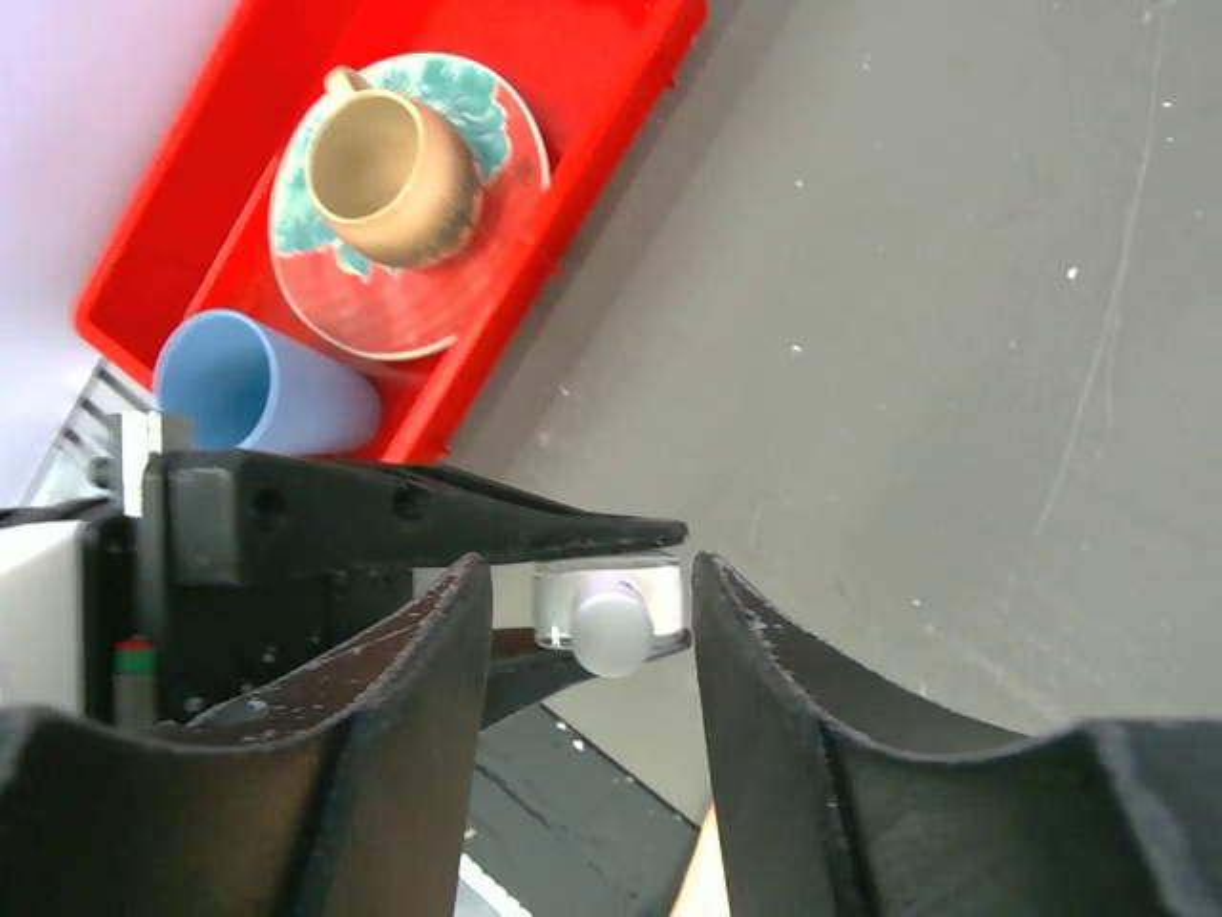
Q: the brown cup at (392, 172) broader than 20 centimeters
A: no
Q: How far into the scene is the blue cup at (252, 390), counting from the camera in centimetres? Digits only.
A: 48.1
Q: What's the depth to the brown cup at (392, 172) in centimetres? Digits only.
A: 48.4
